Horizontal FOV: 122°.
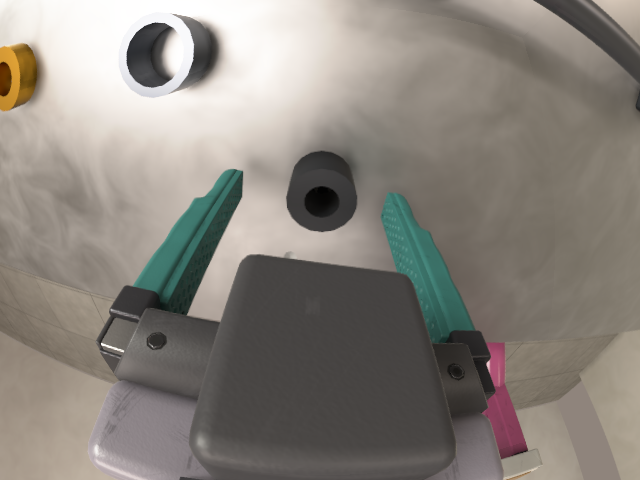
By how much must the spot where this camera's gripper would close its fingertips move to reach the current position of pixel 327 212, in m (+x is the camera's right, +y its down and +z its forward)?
(0.007, 0.011, 0.000)

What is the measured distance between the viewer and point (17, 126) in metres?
0.144

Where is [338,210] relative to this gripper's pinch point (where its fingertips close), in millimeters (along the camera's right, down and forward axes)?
(13, 10, -6)

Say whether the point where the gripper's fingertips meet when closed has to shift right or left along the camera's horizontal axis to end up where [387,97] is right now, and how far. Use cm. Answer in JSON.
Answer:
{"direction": "right", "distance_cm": 4.1}

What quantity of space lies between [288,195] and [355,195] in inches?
1.38

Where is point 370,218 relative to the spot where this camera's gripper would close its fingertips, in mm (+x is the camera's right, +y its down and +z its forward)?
(37, 12, 31)

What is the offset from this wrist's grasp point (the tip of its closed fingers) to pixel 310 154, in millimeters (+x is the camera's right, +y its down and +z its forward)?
(-2, -23, 2)

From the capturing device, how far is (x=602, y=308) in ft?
0.883

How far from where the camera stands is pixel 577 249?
0.696 ft

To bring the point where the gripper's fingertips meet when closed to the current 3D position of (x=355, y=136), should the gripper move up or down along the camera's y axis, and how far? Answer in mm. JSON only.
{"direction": "up", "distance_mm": 34}

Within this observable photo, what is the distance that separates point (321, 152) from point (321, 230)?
4.5 centimetres

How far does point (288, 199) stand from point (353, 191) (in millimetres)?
34

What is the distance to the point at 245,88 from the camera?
0.149 metres

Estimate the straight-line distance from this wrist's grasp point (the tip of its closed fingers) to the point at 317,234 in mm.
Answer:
45

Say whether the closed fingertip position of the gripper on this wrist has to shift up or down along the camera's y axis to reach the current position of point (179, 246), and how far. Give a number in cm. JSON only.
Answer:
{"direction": "down", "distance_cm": 2.8}

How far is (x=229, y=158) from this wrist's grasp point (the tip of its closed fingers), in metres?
0.058

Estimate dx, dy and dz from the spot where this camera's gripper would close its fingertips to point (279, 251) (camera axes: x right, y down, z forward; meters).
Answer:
(-0.026, 0.034, 0.048)

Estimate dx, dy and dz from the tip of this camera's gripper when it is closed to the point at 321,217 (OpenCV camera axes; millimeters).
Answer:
(4, 14, -4)

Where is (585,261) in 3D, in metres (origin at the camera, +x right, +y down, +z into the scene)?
(0.271, 0.022, 0.221)

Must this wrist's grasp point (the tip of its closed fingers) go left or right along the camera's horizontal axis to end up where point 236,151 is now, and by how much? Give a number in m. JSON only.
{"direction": "left", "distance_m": 0.047}
